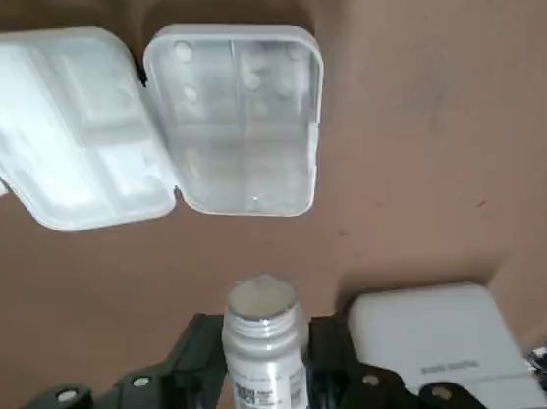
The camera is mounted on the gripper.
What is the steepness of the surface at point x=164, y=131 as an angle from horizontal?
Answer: ~7°
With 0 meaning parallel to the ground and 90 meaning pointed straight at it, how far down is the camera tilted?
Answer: ~41°
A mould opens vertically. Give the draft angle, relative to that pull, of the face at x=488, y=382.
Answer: ~4°
